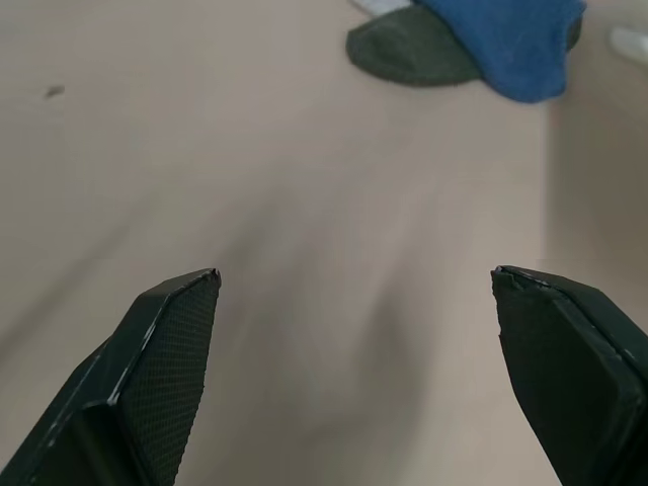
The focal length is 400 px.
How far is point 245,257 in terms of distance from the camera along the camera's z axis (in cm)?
16.1

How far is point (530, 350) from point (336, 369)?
0.254 ft

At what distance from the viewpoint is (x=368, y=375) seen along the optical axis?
14.4cm

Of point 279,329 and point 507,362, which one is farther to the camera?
point 279,329

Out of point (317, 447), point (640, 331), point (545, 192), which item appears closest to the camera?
point (640, 331)

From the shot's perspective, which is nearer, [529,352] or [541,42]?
[529,352]

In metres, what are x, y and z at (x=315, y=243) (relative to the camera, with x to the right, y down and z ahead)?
(-0.001, 0.001, 0.173)

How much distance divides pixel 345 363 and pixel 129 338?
0.09 meters

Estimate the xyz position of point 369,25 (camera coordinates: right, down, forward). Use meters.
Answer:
(0.034, -0.147, 0.270)

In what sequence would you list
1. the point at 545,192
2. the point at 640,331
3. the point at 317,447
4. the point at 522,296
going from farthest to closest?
1. the point at 545,192
2. the point at 317,447
3. the point at 522,296
4. the point at 640,331

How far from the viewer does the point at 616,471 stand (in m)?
0.06

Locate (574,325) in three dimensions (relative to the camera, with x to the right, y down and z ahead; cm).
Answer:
(4.3, 1.4, 6.6)

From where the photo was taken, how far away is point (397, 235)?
183mm

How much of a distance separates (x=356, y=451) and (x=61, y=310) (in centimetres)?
11.4

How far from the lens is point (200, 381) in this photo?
0.09 metres

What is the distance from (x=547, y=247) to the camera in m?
0.20

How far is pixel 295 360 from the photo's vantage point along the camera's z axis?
140mm

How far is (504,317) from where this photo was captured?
0.09 m

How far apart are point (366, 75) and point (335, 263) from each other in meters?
0.14

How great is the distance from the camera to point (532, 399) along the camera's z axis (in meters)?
0.08

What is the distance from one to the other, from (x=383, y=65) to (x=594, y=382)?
0.23 meters
